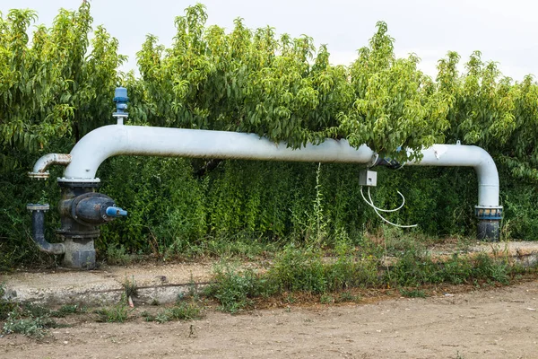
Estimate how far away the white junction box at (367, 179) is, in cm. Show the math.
Endpoints: (359, 178), (377, 178)
Actual size ≈ 27.0 cm
Size in the image = 377 - 359 = 18 px
Focal length ≈ 710 px
Depth = focal length * actual size / size in the image = 710 * 27.0 / 18 = 1065.0 cm
